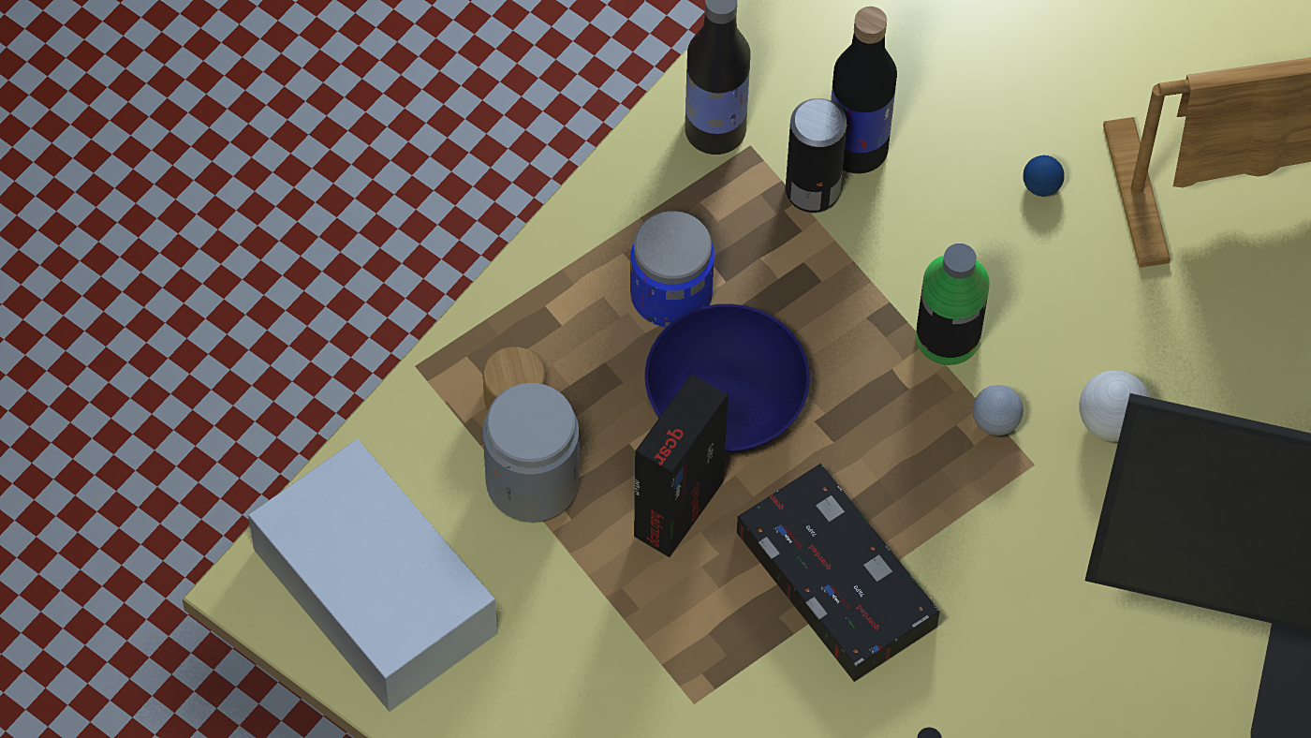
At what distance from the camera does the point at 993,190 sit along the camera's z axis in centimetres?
408.3

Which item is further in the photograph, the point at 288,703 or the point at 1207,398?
the point at 288,703

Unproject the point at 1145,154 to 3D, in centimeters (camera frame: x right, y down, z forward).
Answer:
(46.4, -20.3, 400.3)

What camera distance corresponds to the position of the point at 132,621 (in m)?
4.60

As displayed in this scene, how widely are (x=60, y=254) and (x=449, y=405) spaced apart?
0.99 meters

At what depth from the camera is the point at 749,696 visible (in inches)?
151.07

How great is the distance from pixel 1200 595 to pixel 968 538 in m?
0.27

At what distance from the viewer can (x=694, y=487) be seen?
12.609 ft

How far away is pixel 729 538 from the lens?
3.91 m

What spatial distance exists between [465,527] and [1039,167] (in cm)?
65.6

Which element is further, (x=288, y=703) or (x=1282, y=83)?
(x=288, y=703)

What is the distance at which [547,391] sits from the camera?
12.585 ft

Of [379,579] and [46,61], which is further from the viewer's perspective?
[46,61]

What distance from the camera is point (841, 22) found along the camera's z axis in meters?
4.17

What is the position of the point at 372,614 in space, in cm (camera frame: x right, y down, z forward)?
(-25.4, 22.0, 378.5)

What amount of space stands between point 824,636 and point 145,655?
3.361 ft

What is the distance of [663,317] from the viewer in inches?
157.02
